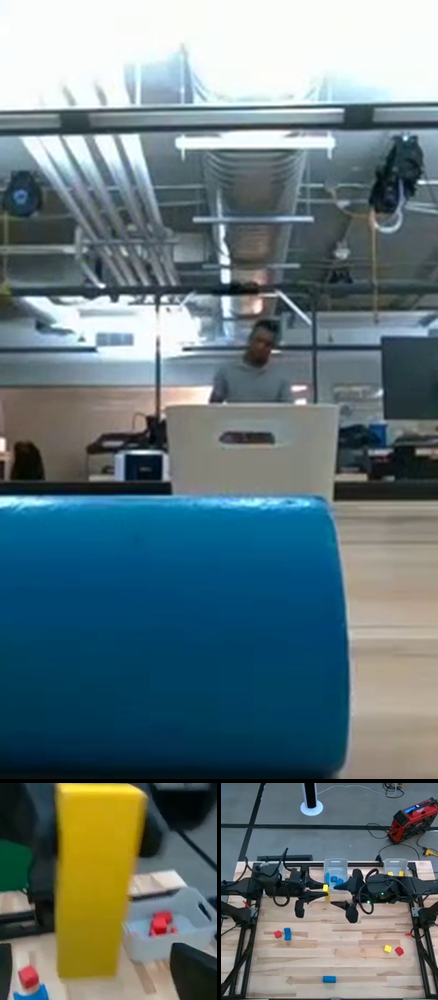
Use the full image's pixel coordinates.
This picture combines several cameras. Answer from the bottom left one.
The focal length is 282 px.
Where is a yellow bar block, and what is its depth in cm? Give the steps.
Position in the image: (94, 878)
Opposite edges: (56, 880), (130, 880)
Apparent size = 130 − 56 = 74 px
Actual size ≈ 2.6 cm
Depth = focal length × actual size / apparent size = 282 × 2.6 / 74 = 9.9 cm
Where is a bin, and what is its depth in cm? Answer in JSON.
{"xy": [189, 932], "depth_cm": 54.7}
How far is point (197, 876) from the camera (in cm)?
233.7
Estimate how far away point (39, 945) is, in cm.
64.0
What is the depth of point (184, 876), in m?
2.34
